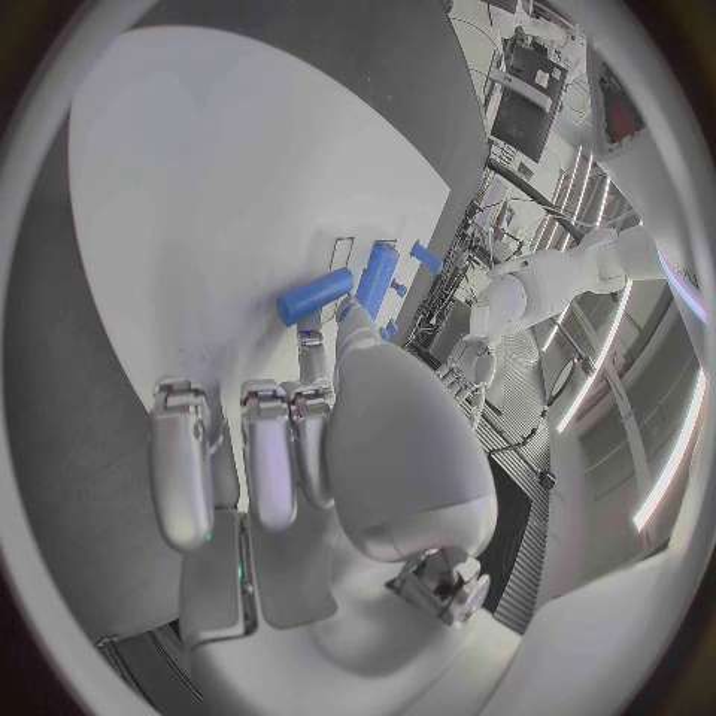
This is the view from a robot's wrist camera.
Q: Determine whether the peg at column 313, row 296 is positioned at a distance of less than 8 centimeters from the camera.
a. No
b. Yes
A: a
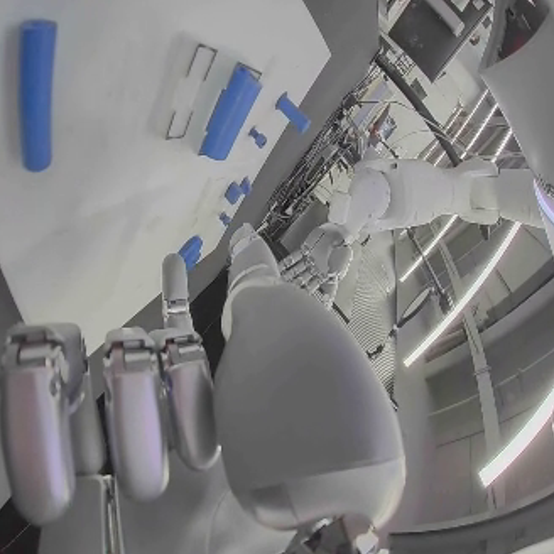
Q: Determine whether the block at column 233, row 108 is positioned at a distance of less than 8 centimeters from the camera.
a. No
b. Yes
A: a
